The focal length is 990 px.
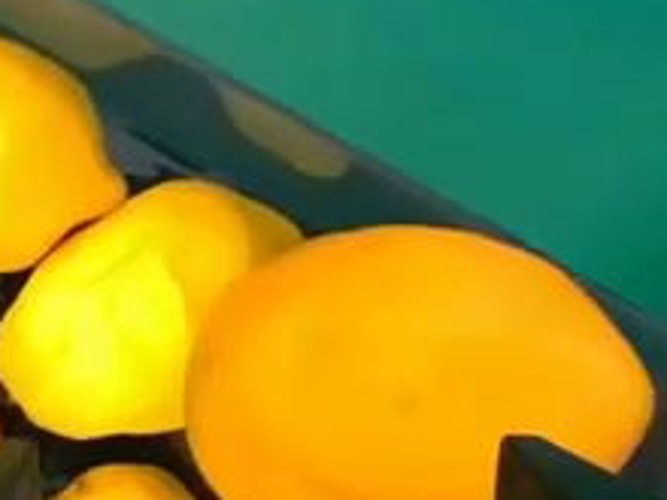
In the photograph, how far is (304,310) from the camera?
0.150m

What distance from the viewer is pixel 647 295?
10.31 inches

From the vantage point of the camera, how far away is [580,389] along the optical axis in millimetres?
143

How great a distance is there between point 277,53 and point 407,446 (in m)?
0.126

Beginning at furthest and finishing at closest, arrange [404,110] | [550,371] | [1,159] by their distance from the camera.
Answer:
[404,110], [1,159], [550,371]

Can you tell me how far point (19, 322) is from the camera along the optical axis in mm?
183

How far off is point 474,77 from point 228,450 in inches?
5.12

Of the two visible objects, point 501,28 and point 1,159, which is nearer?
point 1,159

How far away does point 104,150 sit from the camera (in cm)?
20.5

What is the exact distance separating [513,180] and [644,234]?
1.43 inches

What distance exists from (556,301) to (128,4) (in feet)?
0.444

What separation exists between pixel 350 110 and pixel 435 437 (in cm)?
12.0

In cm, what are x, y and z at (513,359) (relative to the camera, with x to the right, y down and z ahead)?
(2.4, 1.5, 14.2)

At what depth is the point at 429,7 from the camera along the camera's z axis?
0.248m

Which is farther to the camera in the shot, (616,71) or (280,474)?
(616,71)

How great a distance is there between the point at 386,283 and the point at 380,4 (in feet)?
0.384

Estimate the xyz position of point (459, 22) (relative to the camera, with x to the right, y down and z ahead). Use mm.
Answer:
(29, -55, 249)

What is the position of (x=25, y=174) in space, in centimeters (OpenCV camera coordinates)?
(-6.0, -1.5, 18.5)

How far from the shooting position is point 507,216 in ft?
0.834

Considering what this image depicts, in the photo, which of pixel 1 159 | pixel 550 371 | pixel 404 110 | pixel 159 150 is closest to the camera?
pixel 550 371

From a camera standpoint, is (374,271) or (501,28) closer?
(374,271)

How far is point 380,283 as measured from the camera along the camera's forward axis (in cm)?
14.7

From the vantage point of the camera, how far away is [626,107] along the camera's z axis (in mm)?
258
